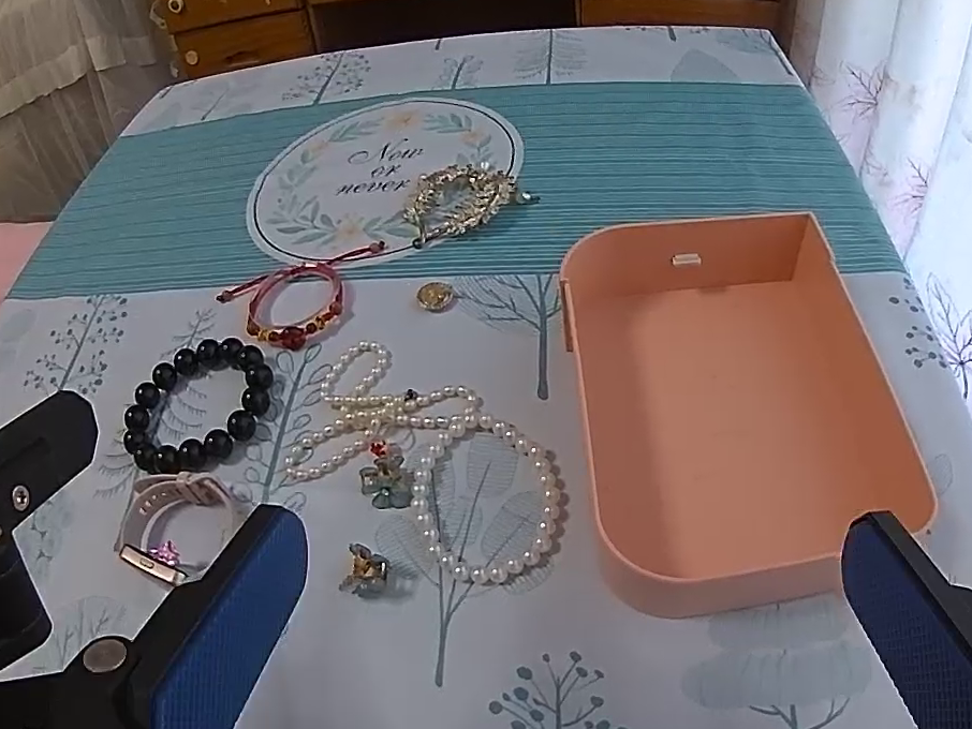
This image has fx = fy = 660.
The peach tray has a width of 5 inches.
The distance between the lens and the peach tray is 12 inches.
